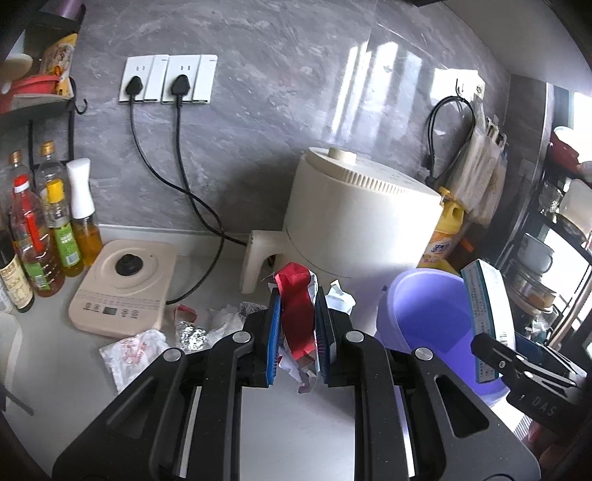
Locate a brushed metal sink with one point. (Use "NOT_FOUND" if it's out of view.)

NOT_FOUND

Can you see a red wrapper? Write 1 for yes and 0 for no.

1

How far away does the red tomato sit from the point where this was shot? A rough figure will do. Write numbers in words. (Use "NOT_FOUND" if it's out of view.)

NOT_FOUND

Locate a basin with one point. (Use "NOT_FOUND" if it's out of view.)

(418, 307)

